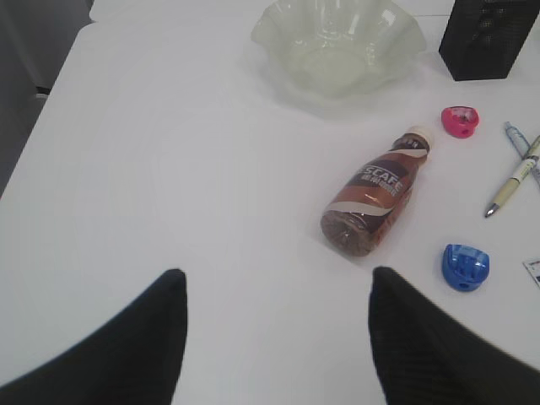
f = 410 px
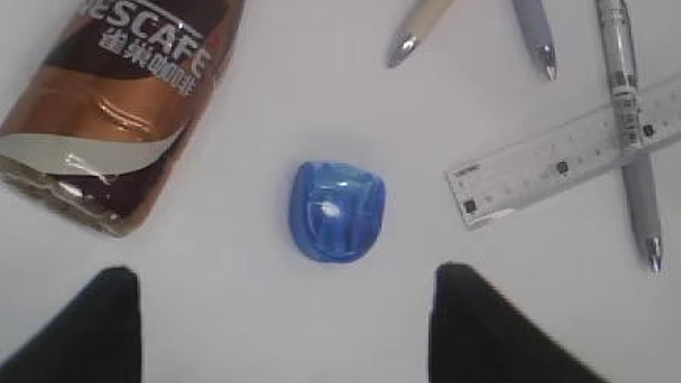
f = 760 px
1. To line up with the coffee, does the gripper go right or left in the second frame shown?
left
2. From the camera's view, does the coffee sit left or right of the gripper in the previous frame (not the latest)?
right
